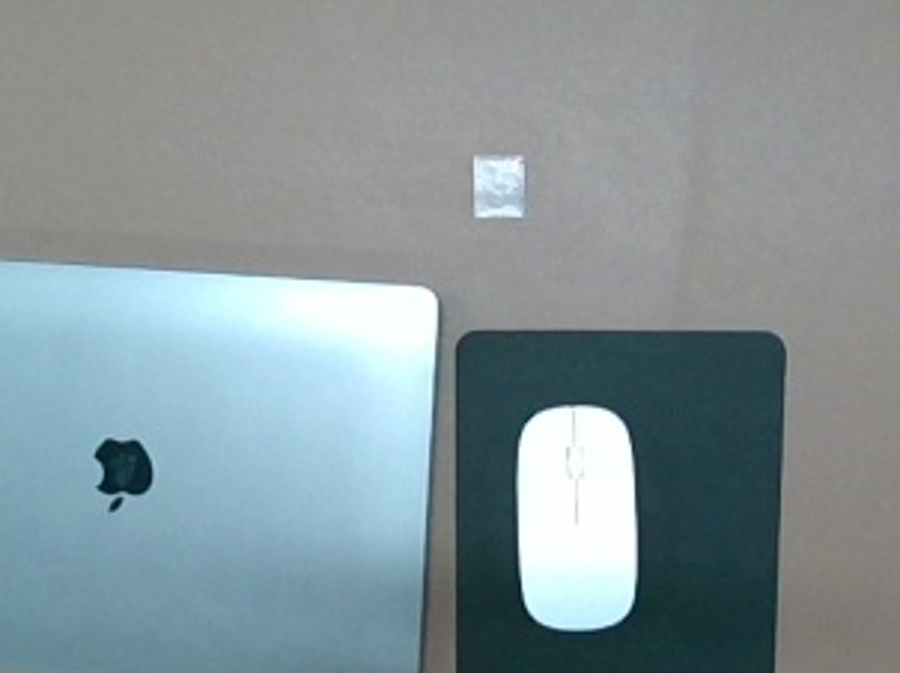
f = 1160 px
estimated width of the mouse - 5.8 centimeters
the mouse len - 11.3 centimeters
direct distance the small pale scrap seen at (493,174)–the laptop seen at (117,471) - 23.9 centimeters
